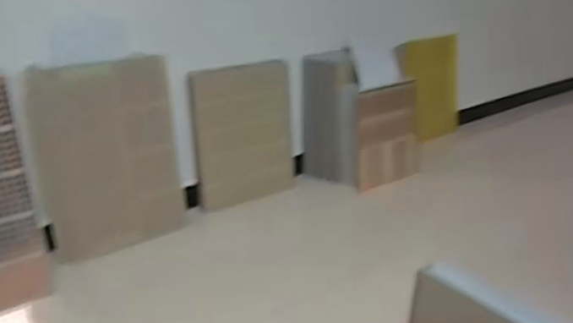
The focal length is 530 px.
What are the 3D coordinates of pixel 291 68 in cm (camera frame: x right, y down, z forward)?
(2.4, -40.6, 229.0)

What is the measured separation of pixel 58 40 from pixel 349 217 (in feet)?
3.828

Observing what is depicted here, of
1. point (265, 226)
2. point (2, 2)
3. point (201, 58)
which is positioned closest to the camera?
point (2, 2)

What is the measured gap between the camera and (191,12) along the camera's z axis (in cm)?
207.4

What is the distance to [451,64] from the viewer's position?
2.341m

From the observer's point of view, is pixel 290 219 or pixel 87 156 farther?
pixel 290 219

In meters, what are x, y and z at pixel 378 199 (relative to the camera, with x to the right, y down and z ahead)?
(0.325, 0.133, 1.866)

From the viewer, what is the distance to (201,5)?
2.090 meters

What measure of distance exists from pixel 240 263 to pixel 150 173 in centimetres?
42.9

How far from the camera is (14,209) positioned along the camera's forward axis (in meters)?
1.378

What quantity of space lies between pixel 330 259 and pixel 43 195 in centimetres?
96.1

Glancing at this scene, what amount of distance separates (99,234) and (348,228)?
83.2 cm

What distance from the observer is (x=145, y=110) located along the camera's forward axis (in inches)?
65.55

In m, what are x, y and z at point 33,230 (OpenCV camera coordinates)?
(-0.682, 0.186, 1.419)

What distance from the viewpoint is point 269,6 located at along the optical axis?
2.212 m

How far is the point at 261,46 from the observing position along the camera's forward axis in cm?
222.5

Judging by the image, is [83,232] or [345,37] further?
[345,37]

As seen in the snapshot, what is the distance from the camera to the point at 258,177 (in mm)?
1910

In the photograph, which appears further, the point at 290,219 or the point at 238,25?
the point at 238,25

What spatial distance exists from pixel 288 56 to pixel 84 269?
1226mm

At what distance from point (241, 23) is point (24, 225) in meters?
1.185

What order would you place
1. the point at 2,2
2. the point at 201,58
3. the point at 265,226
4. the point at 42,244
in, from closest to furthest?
1. the point at 42,244
2. the point at 2,2
3. the point at 265,226
4. the point at 201,58

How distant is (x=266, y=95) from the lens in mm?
1851
